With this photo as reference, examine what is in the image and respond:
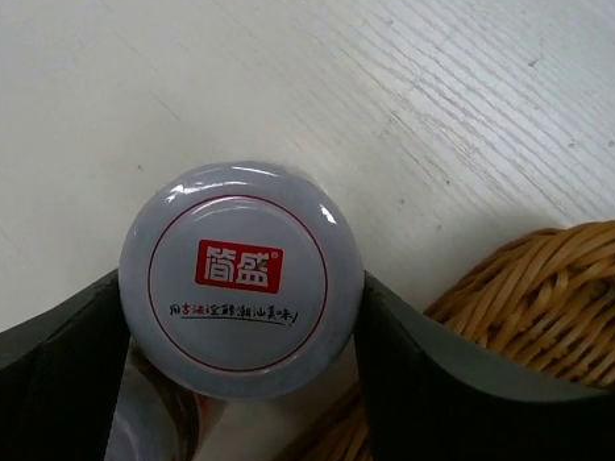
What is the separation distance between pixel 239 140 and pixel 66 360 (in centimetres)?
14.2

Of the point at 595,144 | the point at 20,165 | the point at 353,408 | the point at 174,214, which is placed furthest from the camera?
the point at 20,165

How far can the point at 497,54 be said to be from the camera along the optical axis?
0.21 metres

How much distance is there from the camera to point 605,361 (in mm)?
206

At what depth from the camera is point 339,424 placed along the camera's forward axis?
0.579 feet

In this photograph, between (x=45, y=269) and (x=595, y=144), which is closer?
(x=595, y=144)

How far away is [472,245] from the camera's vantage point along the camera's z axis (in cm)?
21.5

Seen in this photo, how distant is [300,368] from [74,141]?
164mm

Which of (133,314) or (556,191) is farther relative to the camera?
(556,191)

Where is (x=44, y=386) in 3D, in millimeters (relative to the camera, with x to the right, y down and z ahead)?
(-46, 27, 86)

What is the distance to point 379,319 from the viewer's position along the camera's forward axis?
0.11 metres

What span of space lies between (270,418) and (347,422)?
71mm

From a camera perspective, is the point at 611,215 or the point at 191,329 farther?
the point at 611,215

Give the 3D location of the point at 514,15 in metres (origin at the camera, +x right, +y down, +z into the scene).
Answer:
(0.080, -0.083, 0.204)

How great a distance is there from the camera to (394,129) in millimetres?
214

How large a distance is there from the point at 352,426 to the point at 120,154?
151mm

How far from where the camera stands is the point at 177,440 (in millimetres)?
145

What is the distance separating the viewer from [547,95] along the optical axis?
0.21 meters

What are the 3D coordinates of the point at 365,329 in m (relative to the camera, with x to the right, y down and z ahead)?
(0.014, 0.025, 0.130)

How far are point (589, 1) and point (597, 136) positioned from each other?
51 millimetres

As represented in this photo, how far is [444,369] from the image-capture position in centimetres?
8.1

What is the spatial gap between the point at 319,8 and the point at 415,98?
0.05 m

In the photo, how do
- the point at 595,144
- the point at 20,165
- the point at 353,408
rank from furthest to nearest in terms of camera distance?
the point at 20,165, the point at 595,144, the point at 353,408
